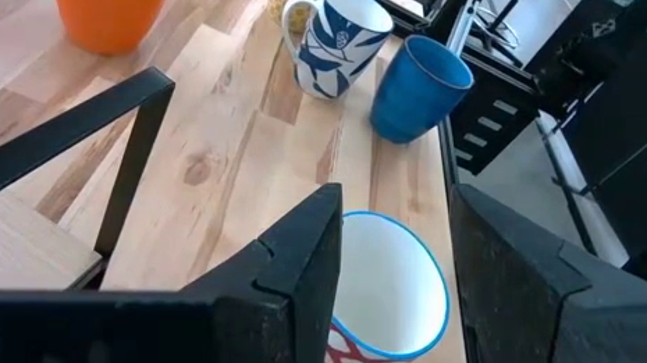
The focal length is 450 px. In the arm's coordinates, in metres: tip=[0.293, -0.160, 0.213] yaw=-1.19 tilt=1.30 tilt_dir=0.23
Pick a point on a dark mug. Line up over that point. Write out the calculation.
Dark mug: pixel (429, 75)
Where the gripper would land: below the image
Gap right in the image ≈ 0.122 m
Gap up in the image ≈ 0.313 m
Image right, in the arm's axes = (cos(yaw), sin(yaw)) = (cos(-1.19), sin(-1.19)) = (0.372, -0.928)
Image up, in the arm's axes = (-sin(yaw), cos(yaw)) = (0.928, 0.372)
Move = gap right * image right + gap up * image up = 0.122 * (0.372, -0.928) + 0.313 * (0.928, 0.372) = (0.336, 0.003) m
New position = tip + move = (0.293, -0.160) + (0.336, 0.003) = (0.629, -0.157) m
Distance to move = sqrt(0.336^2 + 0.003^2) = 0.336 m
Lined up to begin with (within 0.02 m)? 0.336 >= 0.02, so no
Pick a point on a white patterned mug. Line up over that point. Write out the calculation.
White patterned mug: pixel (351, 22)
Where the gripper would land: below the image
Gap right in the image ≈ 0.033 m
Gap up in the image ≈ 0.340 m
Image right, in the arm's axes = (cos(yaw), sin(yaw)) = (cos(-1.19), sin(-1.19)) = (0.372, -0.928)
Image up, in the arm's axes = (-sin(yaw), cos(yaw)) = (0.928, 0.372)
Move = gap right * image right + gap up * image up = 0.033 * (0.372, -0.928) + 0.340 * (0.928, 0.372) = (0.328, 0.096) m
New position = tip + move = (0.293, -0.160) + (0.328, 0.096) = (0.621, -0.064) m
Distance to move = sqrt(0.328^2 + 0.096^2) = 0.342 m
Lined up to begin with (within 0.02 m)? 0.342 >= 0.02, so no
